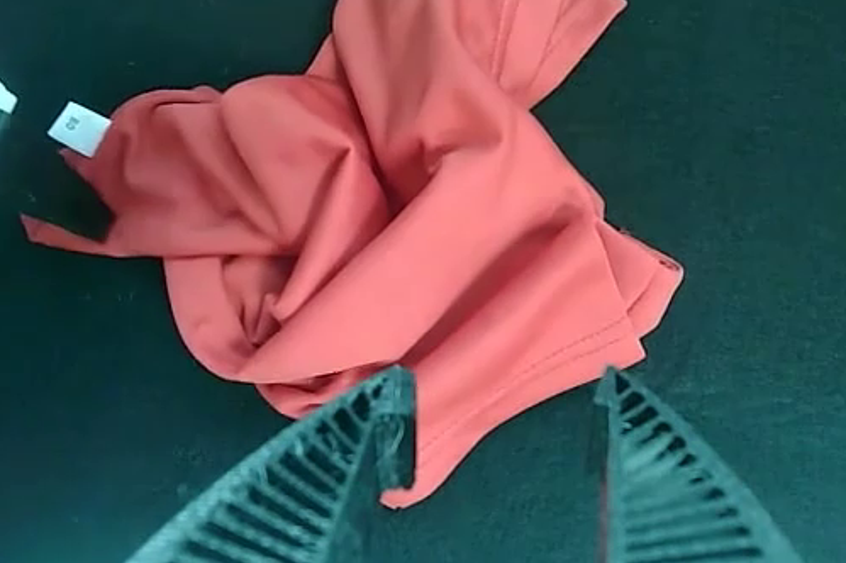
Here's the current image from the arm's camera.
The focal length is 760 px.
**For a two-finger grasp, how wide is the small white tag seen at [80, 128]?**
About 0.018 m.

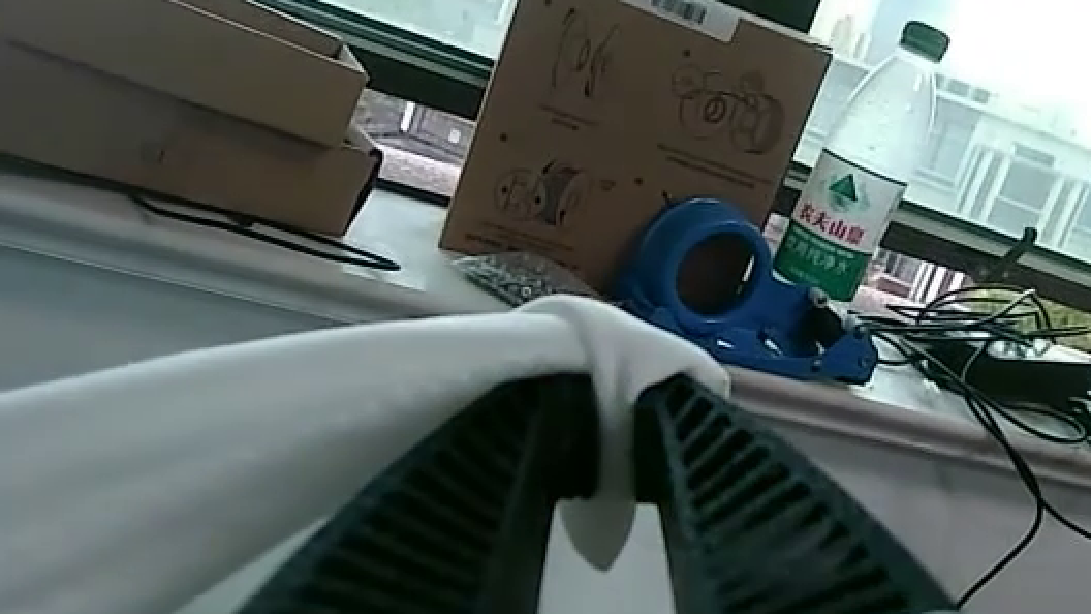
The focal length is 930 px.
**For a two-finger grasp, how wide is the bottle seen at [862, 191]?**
About 0.058 m.

